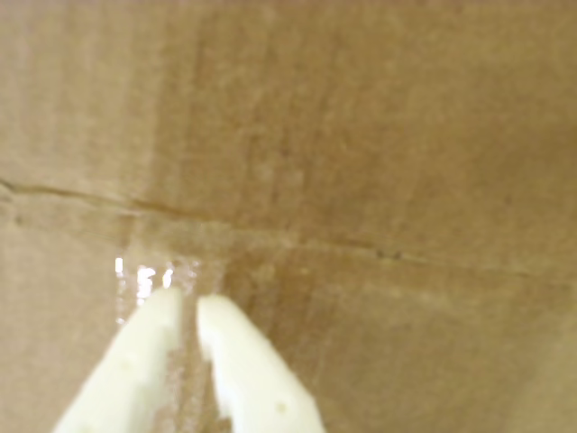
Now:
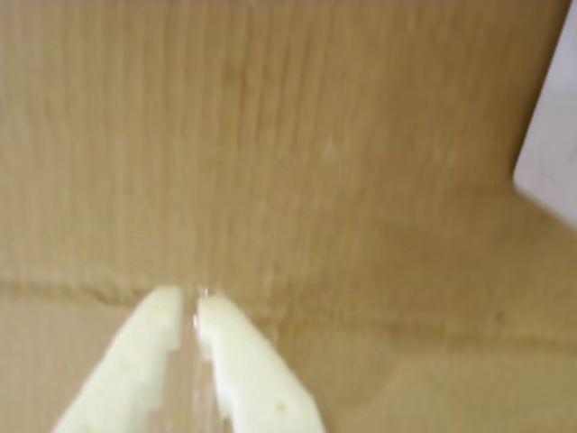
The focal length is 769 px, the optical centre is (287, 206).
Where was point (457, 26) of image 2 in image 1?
out of view
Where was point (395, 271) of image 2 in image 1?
[500, 176]
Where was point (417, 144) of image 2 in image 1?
out of view
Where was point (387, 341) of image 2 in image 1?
[473, 303]
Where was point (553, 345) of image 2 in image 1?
out of view
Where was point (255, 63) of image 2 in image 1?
out of view
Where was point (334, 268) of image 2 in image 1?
[391, 161]
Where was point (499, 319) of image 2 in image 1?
out of view
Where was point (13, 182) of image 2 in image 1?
out of view
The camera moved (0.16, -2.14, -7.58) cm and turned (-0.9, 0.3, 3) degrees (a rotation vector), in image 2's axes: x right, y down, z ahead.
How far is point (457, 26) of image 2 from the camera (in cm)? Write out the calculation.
In image 1: out of view, so can't triangulate
Estimated depth ≈ 15.2 cm
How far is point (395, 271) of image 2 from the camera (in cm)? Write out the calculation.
In image 1: (500, 176)
Lens distortion: small
Corrected for the turn = (500, 176) rotated by (0.9, -0.3, -3) degrees = (494, 153)
Parallax in y = 153 − 271 = -118 px
Pixels from centre = 153 − 206 = -53 px
Depth = (focal length × move down − pixels from centre × move ahead) / parallax = (769 × (-2.14) − (-53) × (-7.58)) / (-118) = (-1645.66 − 401.74) / (-118) = -2047.4 / (-118) = 17.4 cm
